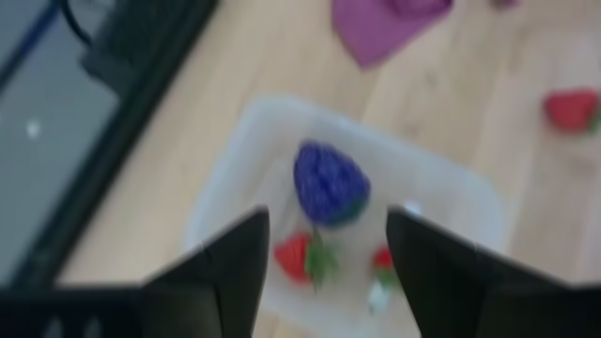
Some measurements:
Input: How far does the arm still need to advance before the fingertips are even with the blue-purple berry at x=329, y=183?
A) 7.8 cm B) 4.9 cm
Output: A
